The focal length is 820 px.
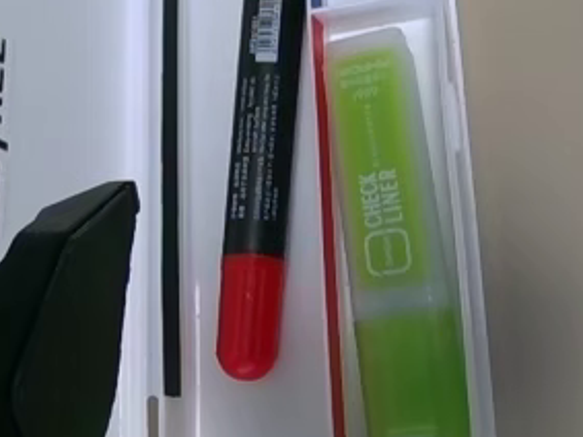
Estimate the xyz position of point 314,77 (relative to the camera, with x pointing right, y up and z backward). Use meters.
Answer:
(0.006, 0.041, -0.231)

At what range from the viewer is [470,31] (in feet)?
0.75

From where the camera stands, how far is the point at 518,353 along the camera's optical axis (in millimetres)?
209

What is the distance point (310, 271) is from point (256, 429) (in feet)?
0.15

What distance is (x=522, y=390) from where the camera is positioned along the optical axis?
0.21 metres

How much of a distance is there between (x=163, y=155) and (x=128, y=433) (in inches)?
3.16

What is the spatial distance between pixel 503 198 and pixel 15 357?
0.16 m

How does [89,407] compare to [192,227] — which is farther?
[192,227]

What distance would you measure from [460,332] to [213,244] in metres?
0.07

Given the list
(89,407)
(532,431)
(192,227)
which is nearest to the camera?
(89,407)

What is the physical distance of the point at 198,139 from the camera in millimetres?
246

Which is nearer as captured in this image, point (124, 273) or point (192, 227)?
point (124, 273)

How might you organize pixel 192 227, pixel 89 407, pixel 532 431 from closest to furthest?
1. pixel 89 407
2. pixel 532 431
3. pixel 192 227

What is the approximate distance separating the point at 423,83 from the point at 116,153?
0.301 feet

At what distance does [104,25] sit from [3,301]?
16.7 centimetres

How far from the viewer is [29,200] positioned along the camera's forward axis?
218 millimetres

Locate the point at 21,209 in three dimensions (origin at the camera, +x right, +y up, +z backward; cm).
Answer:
(-7.1, 0.3, -21.6)

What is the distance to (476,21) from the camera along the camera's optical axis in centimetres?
23.0

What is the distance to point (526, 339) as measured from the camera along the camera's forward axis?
0.21 meters

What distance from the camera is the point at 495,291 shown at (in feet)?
0.70

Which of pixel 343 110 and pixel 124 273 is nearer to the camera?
pixel 124 273

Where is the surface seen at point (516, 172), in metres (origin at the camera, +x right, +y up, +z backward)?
(0.060, 0.013, -0.218)

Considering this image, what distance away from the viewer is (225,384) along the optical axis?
0.23m
